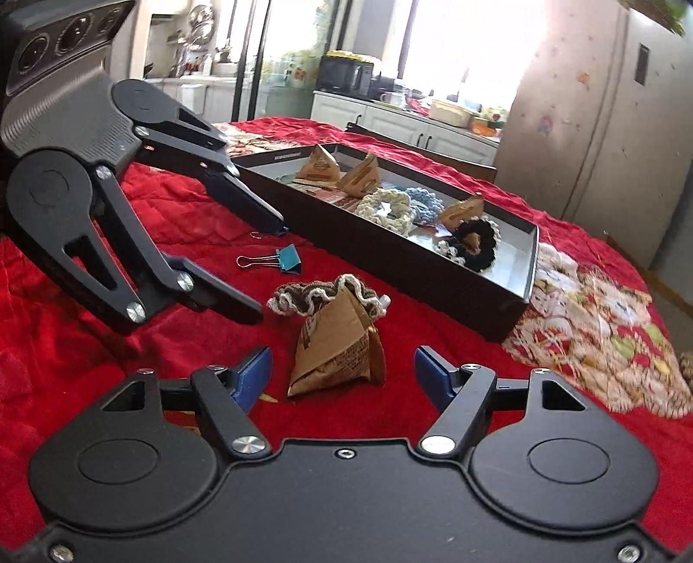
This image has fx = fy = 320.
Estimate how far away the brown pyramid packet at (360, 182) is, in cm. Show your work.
Actual size ≈ 4.9 cm
Opposite edges: (348, 194), (378, 166)
Size in pixels = √((378 − 348)² + (194 − 166)²) = 41 px
Distance from the camera = focal length × actual size / size in pixels = 320 × 4.9 / 41 = 38.2 cm
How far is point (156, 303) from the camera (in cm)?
11.7
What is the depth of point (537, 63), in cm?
99.2
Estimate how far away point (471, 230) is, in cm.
30.1
